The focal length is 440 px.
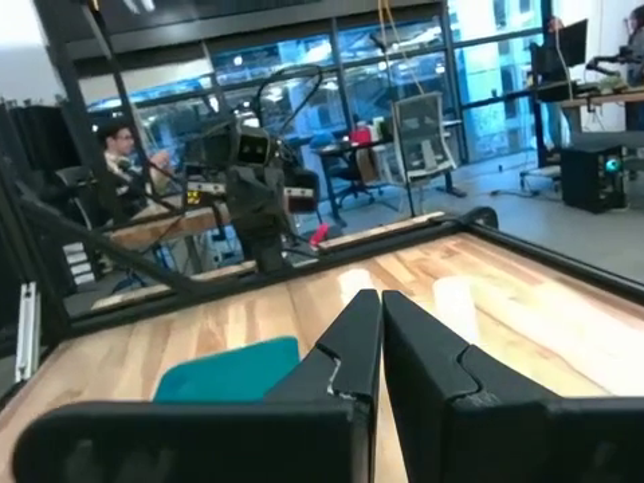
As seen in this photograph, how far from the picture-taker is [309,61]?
4.497 meters

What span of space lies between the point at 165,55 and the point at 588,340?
14.649 feet

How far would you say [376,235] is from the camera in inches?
33.79

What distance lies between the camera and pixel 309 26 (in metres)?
4.429

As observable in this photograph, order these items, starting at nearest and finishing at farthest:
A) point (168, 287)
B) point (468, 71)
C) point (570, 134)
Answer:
point (168, 287)
point (570, 134)
point (468, 71)

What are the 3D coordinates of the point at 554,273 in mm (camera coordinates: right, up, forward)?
(313, -42, 568)

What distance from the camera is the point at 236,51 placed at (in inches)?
169.99

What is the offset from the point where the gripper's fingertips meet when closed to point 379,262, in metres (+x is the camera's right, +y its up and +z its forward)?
(0.084, -0.018, 0.652)

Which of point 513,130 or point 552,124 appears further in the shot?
point 513,130

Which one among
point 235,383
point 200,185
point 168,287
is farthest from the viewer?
point 168,287

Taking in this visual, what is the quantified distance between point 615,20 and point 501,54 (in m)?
1.446

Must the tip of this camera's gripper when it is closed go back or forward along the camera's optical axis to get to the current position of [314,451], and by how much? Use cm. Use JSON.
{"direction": "back", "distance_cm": 7.2}

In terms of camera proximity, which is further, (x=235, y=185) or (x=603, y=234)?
(x=603, y=234)

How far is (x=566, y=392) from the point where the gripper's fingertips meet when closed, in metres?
0.327

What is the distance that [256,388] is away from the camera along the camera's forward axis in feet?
1.386

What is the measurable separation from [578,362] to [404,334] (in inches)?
15.21

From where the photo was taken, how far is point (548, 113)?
435.6cm

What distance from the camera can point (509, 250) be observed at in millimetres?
680

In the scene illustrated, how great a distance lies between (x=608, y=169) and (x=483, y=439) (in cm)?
378.9

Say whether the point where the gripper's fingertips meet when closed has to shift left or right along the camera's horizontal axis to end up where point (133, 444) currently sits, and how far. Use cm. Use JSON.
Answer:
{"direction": "left", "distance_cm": 3.2}

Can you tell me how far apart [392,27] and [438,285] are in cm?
473.5

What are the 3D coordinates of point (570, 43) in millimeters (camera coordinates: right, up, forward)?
(2175, 1728, 3660)

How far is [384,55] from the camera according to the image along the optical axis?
468.1cm

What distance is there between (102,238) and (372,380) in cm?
74.8

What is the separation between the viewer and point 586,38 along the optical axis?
12.384ft

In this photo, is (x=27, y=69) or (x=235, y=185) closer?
(x=235, y=185)

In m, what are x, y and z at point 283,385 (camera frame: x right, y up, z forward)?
(-0.005, -0.020, 0.061)
